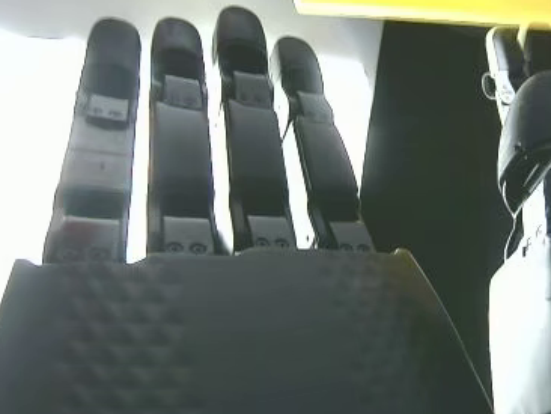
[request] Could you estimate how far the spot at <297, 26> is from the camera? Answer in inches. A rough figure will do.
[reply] Approximately 23 in.
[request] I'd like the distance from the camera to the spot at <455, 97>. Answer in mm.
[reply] Approximately 803 mm.
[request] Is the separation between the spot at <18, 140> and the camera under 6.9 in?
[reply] Nope.
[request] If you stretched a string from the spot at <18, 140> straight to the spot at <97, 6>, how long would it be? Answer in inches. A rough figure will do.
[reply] Approximately 5 in.
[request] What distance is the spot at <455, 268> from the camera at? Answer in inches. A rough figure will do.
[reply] Approximately 32 in.
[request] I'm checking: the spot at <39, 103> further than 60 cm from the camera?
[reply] Nope.
